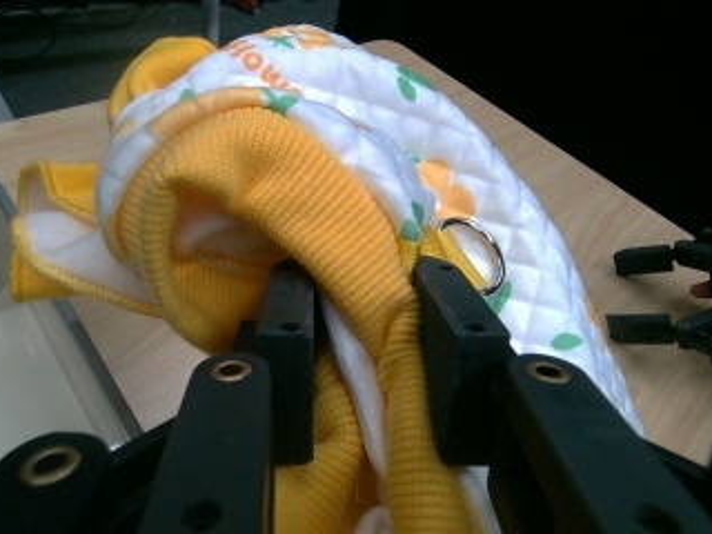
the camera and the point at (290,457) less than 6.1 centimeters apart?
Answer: no
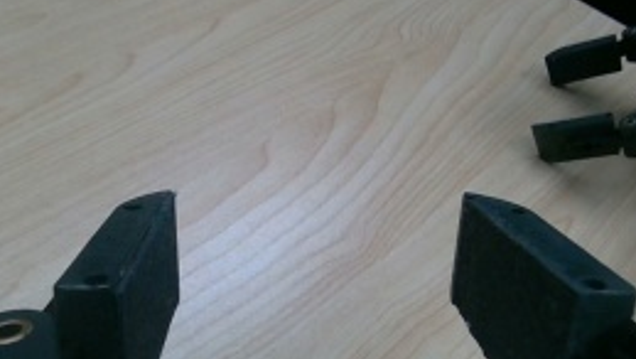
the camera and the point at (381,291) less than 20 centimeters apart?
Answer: no
